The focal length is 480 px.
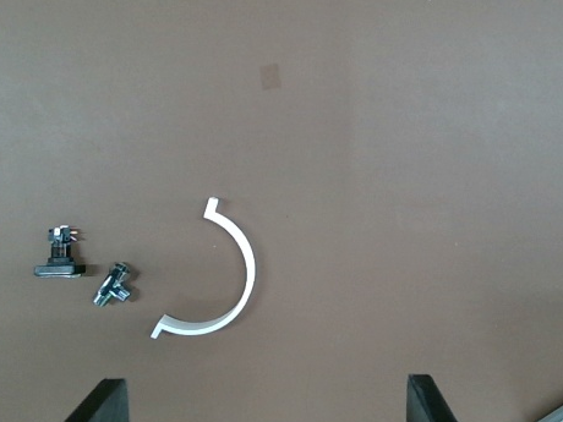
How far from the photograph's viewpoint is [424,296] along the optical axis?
599 millimetres

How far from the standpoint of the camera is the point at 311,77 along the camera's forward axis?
0.580m

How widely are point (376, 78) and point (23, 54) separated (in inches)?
17.26

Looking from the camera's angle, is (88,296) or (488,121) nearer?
(488,121)

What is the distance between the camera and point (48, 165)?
61.0cm

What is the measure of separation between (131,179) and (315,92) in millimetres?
255

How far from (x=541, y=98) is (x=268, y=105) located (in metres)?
0.335

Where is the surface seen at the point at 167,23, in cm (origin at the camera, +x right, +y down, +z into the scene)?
(-14.0, -23.0, 58.3)

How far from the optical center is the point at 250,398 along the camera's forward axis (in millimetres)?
625

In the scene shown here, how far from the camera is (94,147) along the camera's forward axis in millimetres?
604

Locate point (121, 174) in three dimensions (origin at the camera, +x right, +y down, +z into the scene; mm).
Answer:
(-201, -46, 606)

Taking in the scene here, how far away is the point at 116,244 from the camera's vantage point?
0.615m

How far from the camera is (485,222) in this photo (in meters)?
0.585

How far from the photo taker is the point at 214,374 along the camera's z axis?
2.051 ft

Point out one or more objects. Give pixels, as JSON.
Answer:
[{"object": "white half-ring", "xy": [250, 269]}]

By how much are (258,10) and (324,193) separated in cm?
23.8

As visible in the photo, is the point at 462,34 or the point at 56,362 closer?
the point at 462,34

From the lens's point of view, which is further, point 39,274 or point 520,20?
point 39,274
